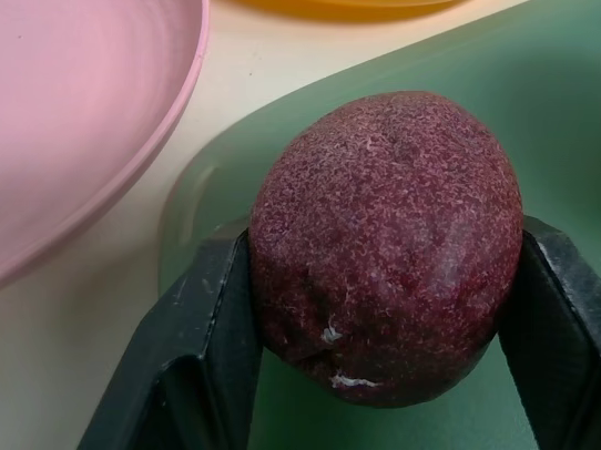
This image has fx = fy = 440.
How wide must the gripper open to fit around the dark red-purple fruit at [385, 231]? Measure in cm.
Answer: Something like 4.7 cm.
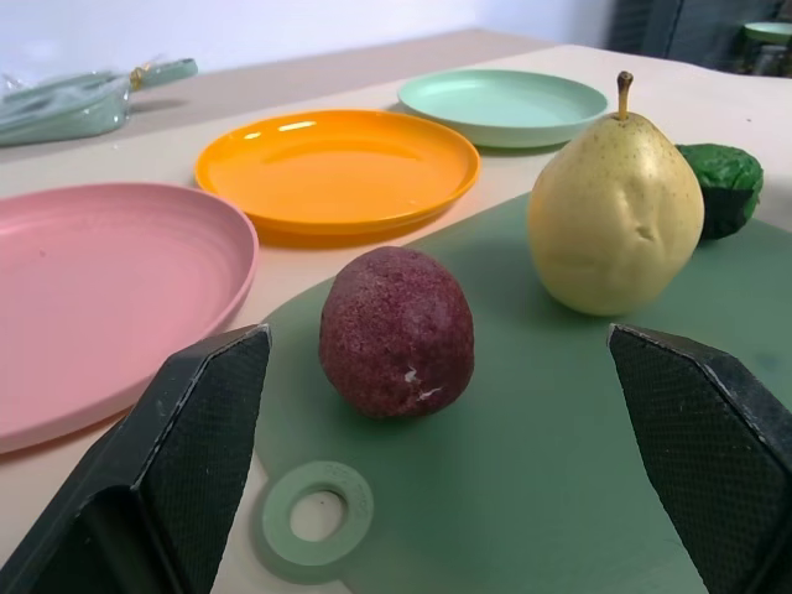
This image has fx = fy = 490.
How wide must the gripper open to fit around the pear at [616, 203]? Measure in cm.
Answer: Something like 6.7 cm.
